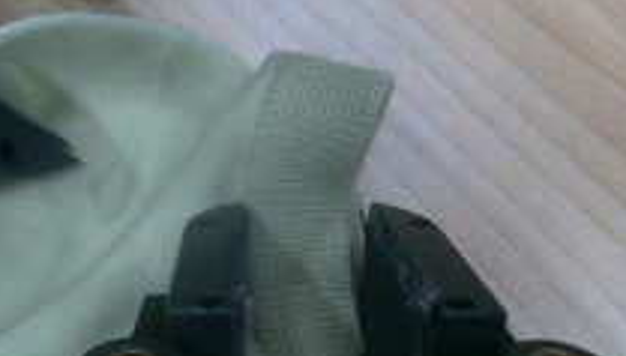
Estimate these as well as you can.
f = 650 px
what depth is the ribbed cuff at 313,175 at Approx. 8.9 centimeters.
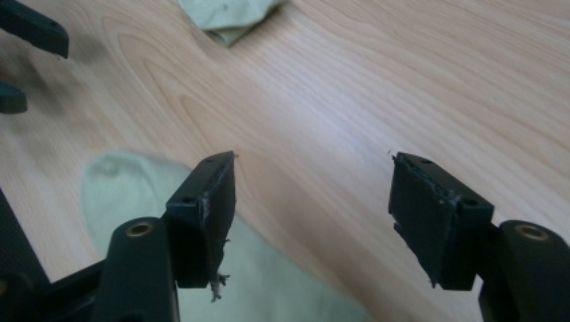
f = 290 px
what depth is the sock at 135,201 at Approx. 17.1 centimeters.
